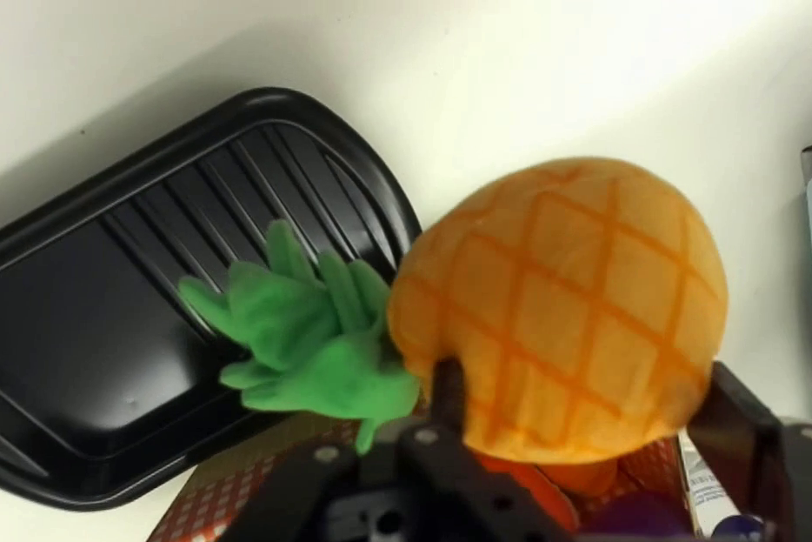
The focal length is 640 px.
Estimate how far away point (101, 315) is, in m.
0.327
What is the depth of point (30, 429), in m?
0.341
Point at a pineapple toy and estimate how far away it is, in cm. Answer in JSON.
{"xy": [560, 288], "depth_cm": 14.9}
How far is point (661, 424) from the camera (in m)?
0.149
